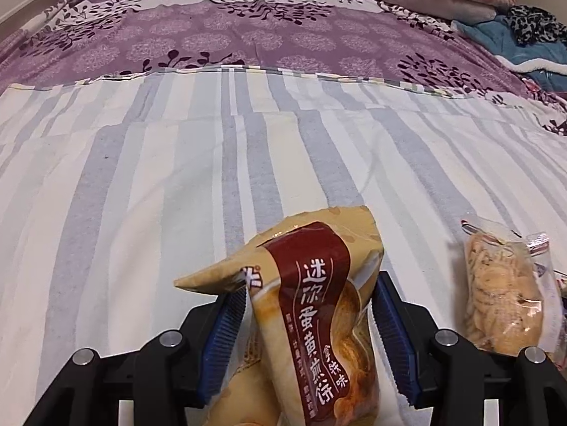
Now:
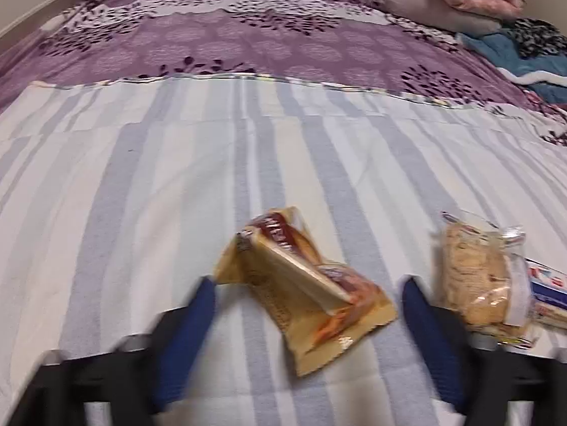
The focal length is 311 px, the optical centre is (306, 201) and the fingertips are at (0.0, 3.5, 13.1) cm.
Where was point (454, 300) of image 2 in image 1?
[480, 326]
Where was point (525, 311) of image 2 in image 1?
[557, 336]
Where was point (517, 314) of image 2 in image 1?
[549, 341]
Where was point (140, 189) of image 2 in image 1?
[117, 204]
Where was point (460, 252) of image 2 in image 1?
[486, 270]
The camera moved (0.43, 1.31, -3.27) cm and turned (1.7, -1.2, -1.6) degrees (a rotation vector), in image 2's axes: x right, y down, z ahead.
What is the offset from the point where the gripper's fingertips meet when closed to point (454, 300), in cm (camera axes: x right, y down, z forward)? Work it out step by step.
In image 1: (480, 326)
Lens distortion: too large to triangulate
Estimated depth ≈ 16.0 cm
Right of the camera ≈ 8.7 cm
Down from the camera ≈ 5.7 cm
Offset = (right, down, depth) − fingertips = (8.7, 5.7, 16.0) − (0.0, 3.5, 13.1) = (8.7, 2.2, 2.9) cm
Between the fingers? no
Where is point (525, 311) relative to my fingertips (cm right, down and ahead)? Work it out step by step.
In image 1: (557, 336)
Lens distortion: too large to triangulate
Estimated depth ≈ 13.7 cm
Right of the camera ≈ 12.6 cm
Down from the camera ≈ 6.3 cm
Offset = (right, down, depth) − fingertips = (12.6, 6.3, 13.7) − (0.0, 3.5, 13.1) = (12.6, 2.8, 0.6) cm
Between the fingers? no
